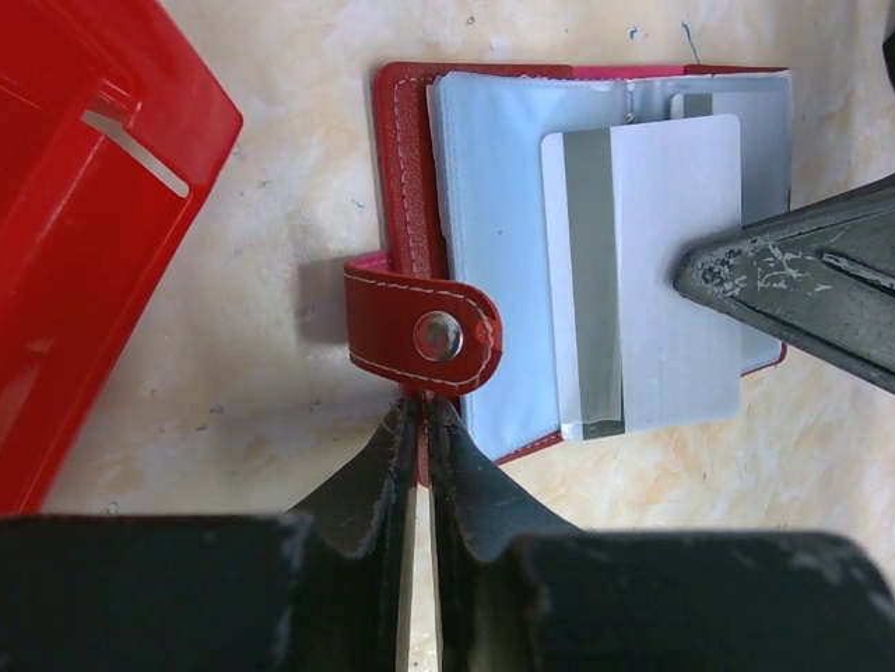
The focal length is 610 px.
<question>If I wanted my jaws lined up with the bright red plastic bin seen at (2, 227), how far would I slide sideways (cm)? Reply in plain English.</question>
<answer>The horizontal offset in the image from the tool tip to the bright red plastic bin is 5.0 cm to the left.</answer>
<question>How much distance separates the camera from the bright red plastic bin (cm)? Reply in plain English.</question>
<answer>Measured from the camera, the bright red plastic bin is 7.1 cm away.</answer>
